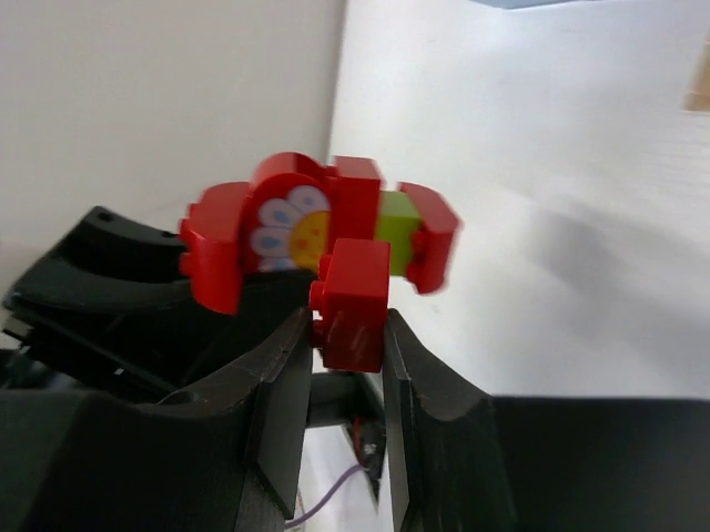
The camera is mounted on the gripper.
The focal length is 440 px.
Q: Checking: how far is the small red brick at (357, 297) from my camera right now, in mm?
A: That's 126mm.
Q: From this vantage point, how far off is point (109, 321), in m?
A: Somewhere near 0.184m.
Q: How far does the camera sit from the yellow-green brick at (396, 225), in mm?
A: Roughly 193mm.
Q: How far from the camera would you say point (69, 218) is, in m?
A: It's about 0.616m away.
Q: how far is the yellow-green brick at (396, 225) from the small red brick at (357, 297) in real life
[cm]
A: It's about 7.4cm.
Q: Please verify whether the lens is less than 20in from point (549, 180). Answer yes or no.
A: Yes
